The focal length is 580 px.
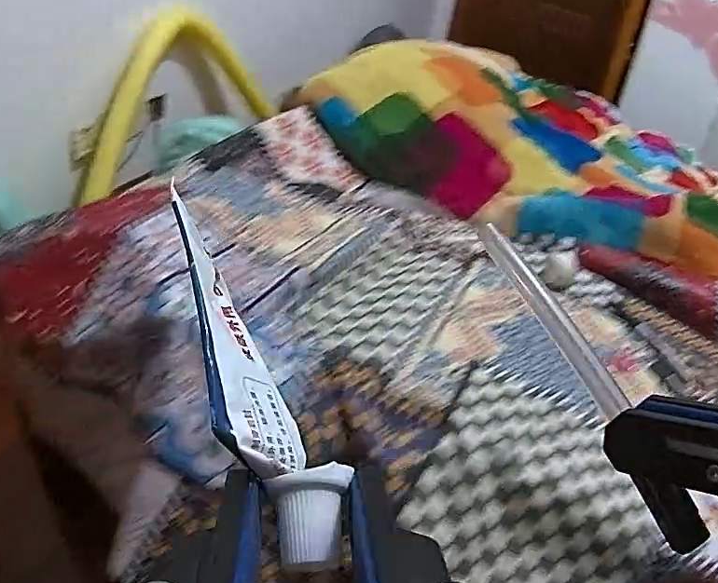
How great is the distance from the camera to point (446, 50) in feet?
3.290

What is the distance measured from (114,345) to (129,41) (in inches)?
41.31

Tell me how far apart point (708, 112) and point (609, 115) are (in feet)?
3.927

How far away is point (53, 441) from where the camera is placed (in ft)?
1.589

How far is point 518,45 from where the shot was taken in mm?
2748

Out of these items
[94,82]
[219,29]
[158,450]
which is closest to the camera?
[158,450]

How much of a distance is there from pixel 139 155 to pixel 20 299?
0.999 m

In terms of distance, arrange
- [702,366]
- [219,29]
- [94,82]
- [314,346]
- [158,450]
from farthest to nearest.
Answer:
[219,29] → [94,82] → [702,366] → [314,346] → [158,450]

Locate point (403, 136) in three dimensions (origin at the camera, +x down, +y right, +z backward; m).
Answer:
(-0.240, 0.070, -0.861)

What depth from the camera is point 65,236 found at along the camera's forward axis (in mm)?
454

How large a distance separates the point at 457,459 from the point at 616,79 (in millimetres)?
2171

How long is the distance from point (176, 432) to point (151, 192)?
0.253 m

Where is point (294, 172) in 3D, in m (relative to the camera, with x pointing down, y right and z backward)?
(-0.175, -0.092, -0.823)

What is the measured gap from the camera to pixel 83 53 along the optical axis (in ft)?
3.518

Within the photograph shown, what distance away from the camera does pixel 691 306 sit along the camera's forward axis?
0.656m

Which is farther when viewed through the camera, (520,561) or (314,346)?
(314,346)

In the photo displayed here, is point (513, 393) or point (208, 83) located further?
point (208, 83)

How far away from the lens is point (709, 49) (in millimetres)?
1812

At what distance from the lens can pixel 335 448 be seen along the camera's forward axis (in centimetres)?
40.6

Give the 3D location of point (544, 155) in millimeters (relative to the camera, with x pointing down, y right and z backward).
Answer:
(-217, 293, -857)

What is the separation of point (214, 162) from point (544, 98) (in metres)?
0.763

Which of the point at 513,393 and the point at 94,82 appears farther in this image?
the point at 94,82

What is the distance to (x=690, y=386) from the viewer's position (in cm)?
51.3
